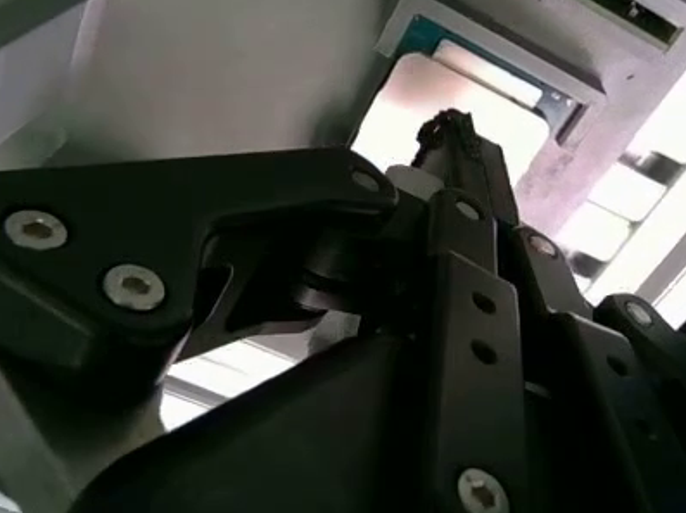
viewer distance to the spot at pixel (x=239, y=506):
0.065 m.
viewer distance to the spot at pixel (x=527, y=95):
0.164 m.
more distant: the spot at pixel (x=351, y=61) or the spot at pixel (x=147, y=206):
The spot at pixel (x=351, y=61).
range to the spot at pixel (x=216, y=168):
0.104 m.
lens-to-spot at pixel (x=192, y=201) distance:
0.095 m.
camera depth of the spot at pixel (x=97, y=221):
0.084 m.
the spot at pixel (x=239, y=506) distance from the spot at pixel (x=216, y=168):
0.054 m.
